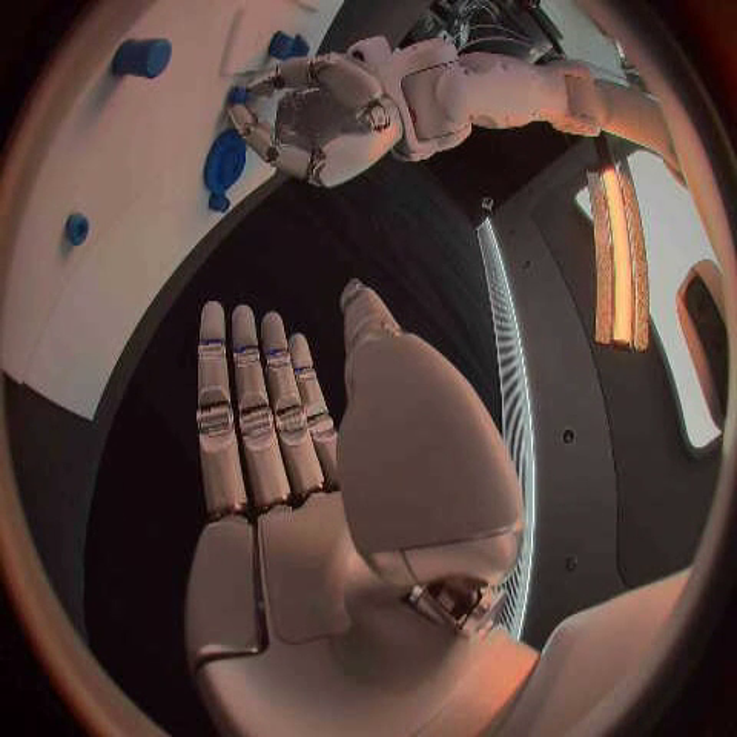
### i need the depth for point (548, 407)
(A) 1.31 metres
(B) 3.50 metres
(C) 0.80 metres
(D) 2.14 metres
A

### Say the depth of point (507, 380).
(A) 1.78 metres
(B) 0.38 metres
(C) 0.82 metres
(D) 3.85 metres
A

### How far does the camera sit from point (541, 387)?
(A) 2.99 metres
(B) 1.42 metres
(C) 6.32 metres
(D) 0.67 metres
B

